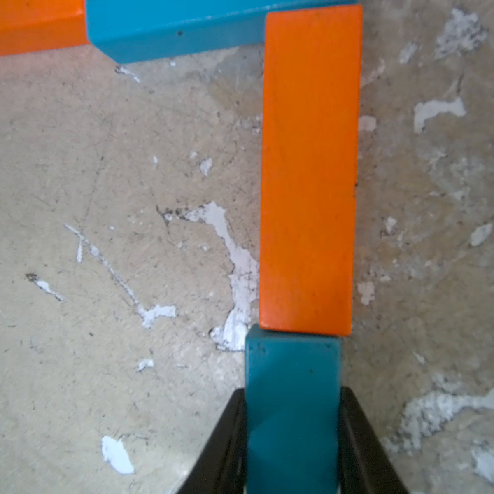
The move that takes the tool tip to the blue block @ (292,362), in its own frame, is 0.1 cm to the right, 2.1 cm up and 0.2 cm back.
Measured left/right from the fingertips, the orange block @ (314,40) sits 0.7 cm to the right.
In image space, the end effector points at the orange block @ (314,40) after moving up.
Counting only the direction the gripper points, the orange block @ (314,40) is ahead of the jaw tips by 3.4 cm.
